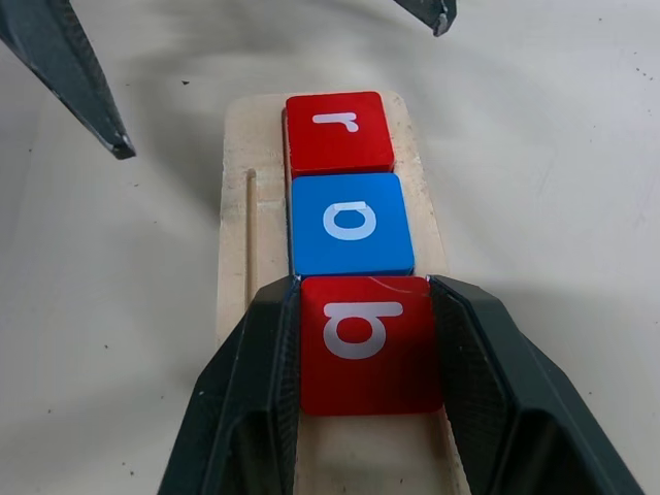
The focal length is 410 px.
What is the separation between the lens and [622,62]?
151 millimetres

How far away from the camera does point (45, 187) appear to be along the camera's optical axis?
123 millimetres

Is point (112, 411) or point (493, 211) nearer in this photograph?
point (112, 411)

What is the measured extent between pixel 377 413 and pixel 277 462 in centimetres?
2.4

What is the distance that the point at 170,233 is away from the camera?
11.5cm

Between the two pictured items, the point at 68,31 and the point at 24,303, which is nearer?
the point at 68,31

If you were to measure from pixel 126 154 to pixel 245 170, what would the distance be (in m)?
0.047

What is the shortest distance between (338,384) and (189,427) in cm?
3.2

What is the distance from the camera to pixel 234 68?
0.149 metres

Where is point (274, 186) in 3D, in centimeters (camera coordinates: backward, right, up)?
(-11.7, -1.4, 1.8)

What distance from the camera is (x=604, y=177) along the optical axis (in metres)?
0.126

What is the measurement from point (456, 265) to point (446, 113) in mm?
57

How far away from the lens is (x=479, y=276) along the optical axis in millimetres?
110

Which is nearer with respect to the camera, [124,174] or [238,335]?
[238,335]

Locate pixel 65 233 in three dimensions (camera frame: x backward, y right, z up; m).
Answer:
(-0.115, -0.074, 0.004)

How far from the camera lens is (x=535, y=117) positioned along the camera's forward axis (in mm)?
137

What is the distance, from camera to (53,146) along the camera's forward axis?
0.426ft

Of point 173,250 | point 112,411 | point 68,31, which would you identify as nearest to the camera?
point 68,31

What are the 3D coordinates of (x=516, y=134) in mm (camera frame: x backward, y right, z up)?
(-133, 63, 37)

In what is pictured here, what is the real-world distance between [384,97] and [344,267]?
2.56 inches

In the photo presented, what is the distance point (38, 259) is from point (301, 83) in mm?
100

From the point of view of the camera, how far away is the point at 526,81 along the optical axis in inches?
5.70

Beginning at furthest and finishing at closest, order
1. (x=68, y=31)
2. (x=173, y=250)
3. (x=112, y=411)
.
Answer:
(x=173, y=250), (x=112, y=411), (x=68, y=31)
